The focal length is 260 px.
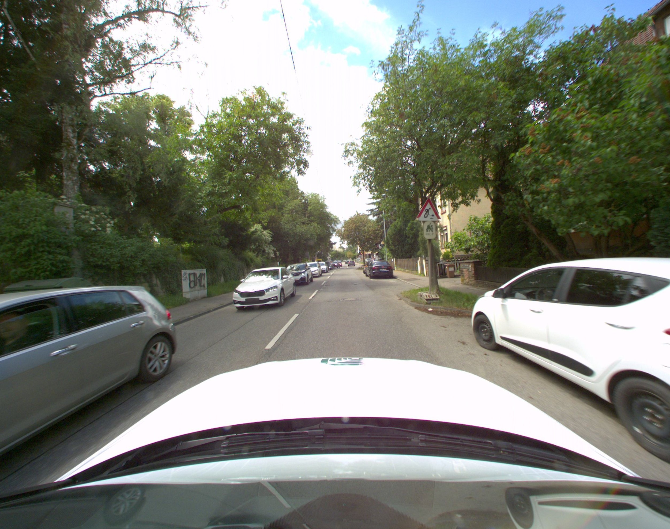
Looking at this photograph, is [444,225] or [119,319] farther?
[444,225]

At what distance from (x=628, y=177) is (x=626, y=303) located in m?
3.45

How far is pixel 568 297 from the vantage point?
2.85 metres

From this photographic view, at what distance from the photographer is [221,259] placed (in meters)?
17.7

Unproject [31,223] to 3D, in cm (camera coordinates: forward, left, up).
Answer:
(736, 848, 115)

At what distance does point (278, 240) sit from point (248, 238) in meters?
16.4

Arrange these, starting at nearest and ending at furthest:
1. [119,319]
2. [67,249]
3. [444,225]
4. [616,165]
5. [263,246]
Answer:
[119,319], [616,165], [67,249], [444,225], [263,246]

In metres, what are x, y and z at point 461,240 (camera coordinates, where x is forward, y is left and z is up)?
(17.85, -8.80, 1.65)

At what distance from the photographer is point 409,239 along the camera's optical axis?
28.2m

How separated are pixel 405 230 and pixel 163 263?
75.4 feet

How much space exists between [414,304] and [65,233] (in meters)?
11.1

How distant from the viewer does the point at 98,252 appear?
902cm

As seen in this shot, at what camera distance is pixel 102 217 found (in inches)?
386

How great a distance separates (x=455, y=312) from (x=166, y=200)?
13776 mm

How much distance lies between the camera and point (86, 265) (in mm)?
9039

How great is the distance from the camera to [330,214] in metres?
53.4

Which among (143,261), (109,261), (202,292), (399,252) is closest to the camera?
(109,261)

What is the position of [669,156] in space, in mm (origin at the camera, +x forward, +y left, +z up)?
(4002, -5311, 1691)

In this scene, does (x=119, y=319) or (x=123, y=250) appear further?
(x=123, y=250)

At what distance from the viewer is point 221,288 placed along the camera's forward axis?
15549 millimetres

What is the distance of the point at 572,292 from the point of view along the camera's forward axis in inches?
108

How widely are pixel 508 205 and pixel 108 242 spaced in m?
12.8

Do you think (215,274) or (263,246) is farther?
(263,246)
